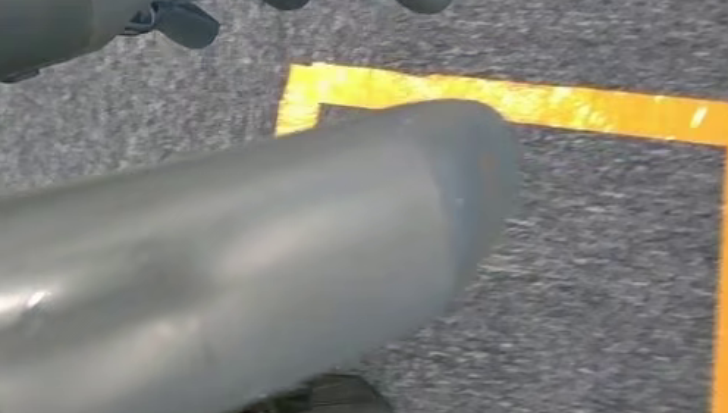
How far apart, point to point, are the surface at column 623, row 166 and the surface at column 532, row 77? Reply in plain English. The surface at column 623, row 166 and the surface at column 532, row 77 sit about 2.9 inches from each other.
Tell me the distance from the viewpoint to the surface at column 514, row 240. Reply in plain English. The surface at column 514, row 240 sits 15.0 inches from the camera.
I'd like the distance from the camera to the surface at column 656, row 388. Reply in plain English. The range from the camera to the surface at column 656, row 388 is 14.6 inches.
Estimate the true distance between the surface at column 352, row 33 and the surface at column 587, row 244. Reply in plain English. The surface at column 352, row 33 and the surface at column 587, row 244 sit about 7.4 inches from each other.
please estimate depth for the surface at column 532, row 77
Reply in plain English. The camera sees the surface at column 532, row 77 at a depth of 15.1 inches.
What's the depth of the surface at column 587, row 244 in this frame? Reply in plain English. Along the camera's viewing axis, the surface at column 587, row 244 is 14.8 inches out.
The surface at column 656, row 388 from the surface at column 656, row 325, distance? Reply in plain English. The direct distance between the surface at column 656, row 388 and the surface at column 656, row 325 works out to 1.3 inches.
